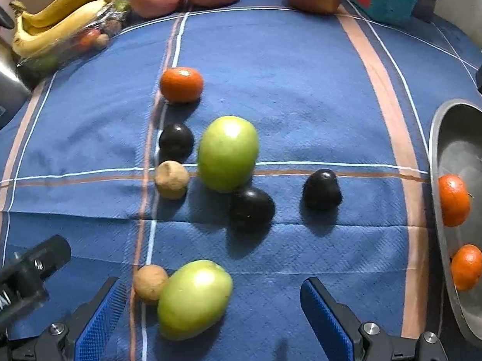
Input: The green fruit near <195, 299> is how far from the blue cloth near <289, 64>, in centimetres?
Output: 20.8 cm
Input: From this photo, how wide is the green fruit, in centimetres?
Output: 3.8 cm
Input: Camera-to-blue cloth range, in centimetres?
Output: 17.8 cm
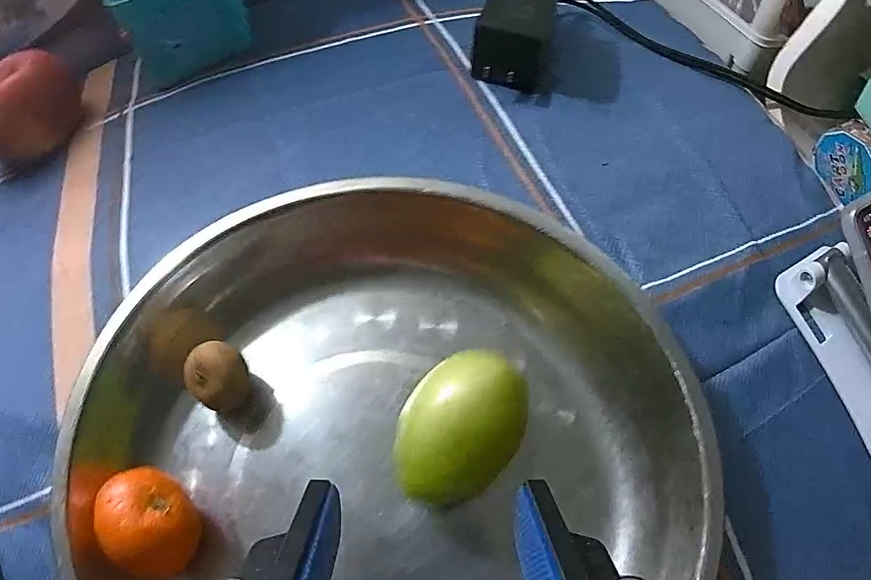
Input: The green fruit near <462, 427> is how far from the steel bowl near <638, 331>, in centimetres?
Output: 7.3 cm
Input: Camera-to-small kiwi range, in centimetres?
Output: 17.9 cm
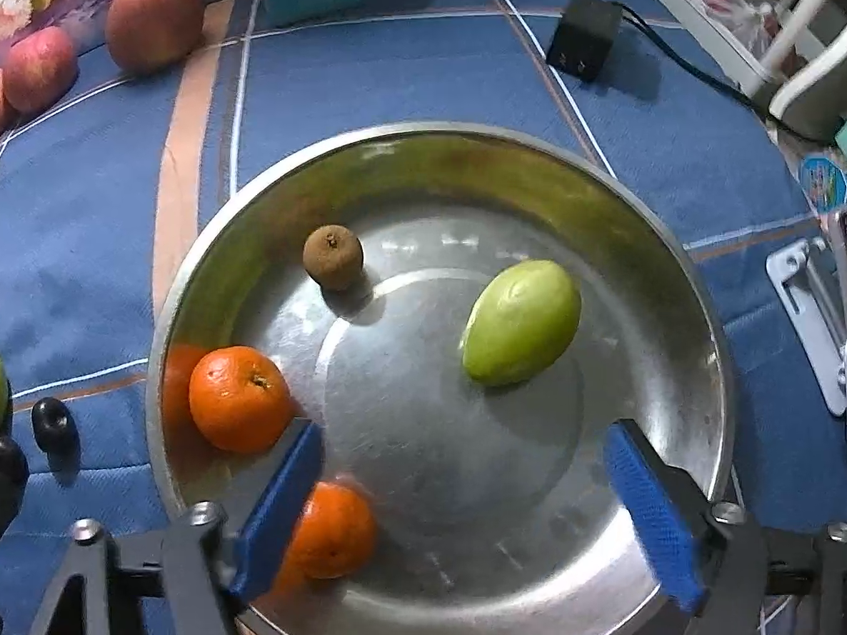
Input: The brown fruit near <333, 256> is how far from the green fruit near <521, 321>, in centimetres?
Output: 7.9 cm
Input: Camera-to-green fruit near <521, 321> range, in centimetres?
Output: 15.6 cm
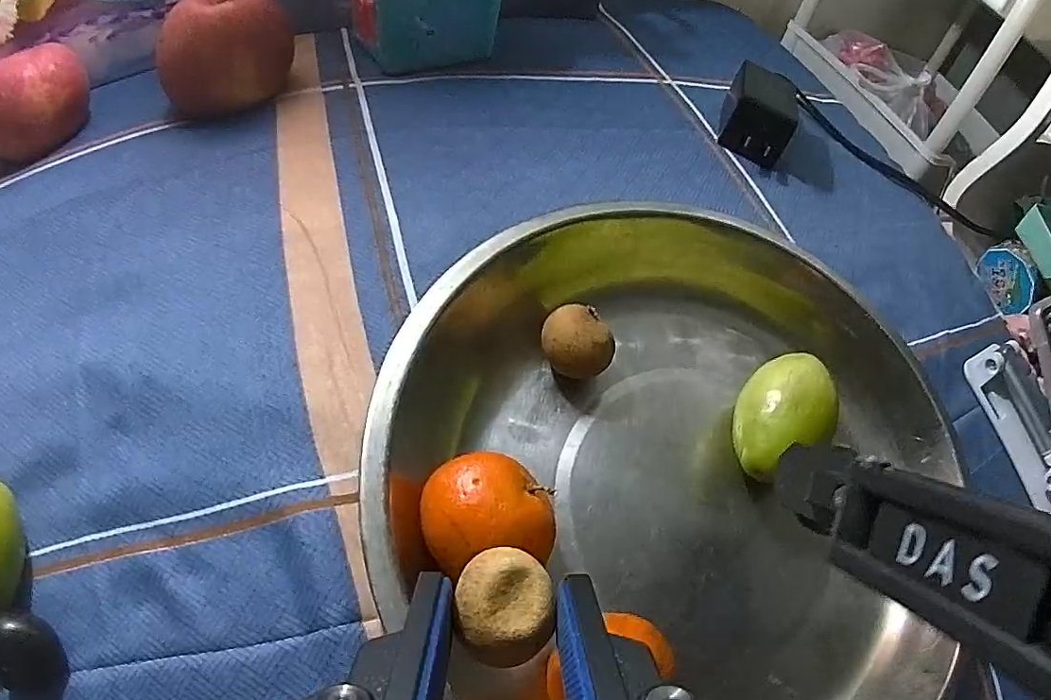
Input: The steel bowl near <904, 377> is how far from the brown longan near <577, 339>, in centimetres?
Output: 14.9 cm
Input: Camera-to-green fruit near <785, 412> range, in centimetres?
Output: 18.0 cm
